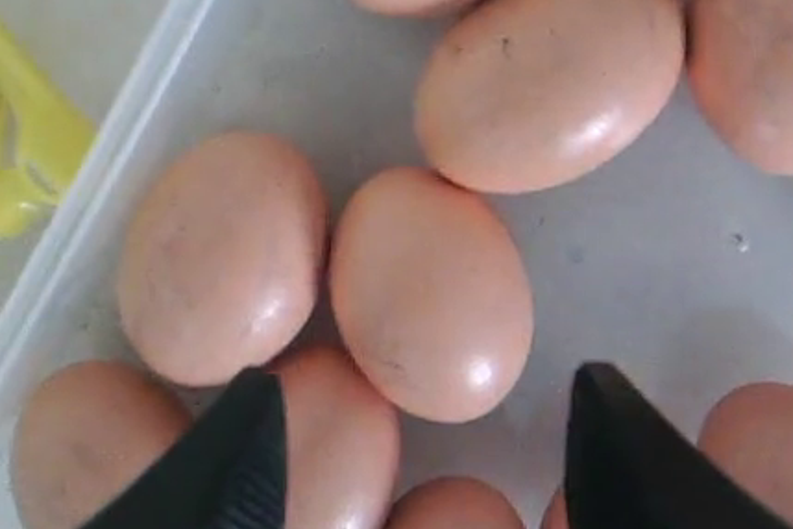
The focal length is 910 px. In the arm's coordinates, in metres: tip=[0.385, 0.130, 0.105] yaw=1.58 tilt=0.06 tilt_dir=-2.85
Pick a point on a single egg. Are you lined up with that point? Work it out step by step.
Single egg: pixel (431, 295)
Where the gripper would land: (431, 267)
Offset right in the image ≈ 0.000 m
Offset up in the image ≈ -0.005 m
Image right, in the arm's axes = (cos(yaw), sin(yaw)) = (cos(1.58), sin(1.58)) = (-0.009, 1.000)
Image up, in the arm's axes = (-sin(yaw), cos(yaw)) = (-1.000, -0.009)
Move = offset right × image right + offset up × image up = 0.000 × (-0.009, 1.000) + (-0.005) × (-1.000, -0.009) = (0.005, 0.000) m
New position = tip + move = (0.385, 0.130) + (0.005, 0.000) = (0.390, 0.130) m
Length of the move = √(0.005² + 0.000²) = 0.005 m
Lined up (within 0.02 m)? 0.005 < 0.02, so yes
